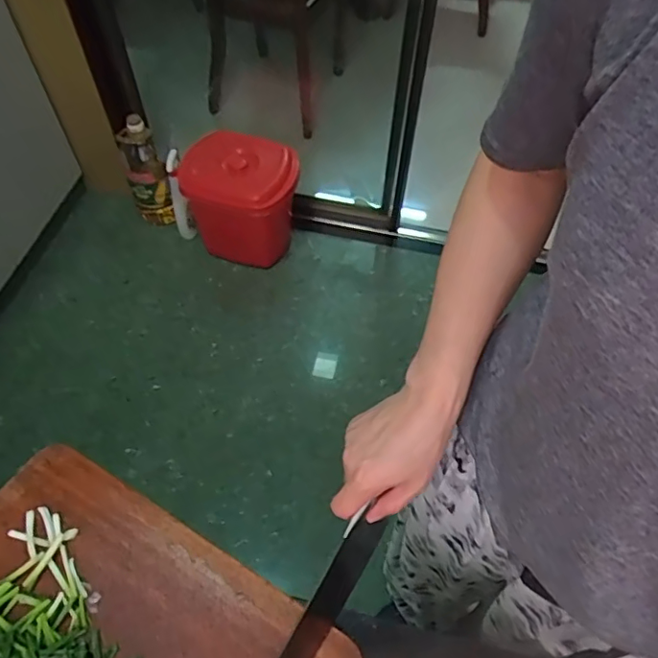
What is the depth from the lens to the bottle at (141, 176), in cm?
169.2
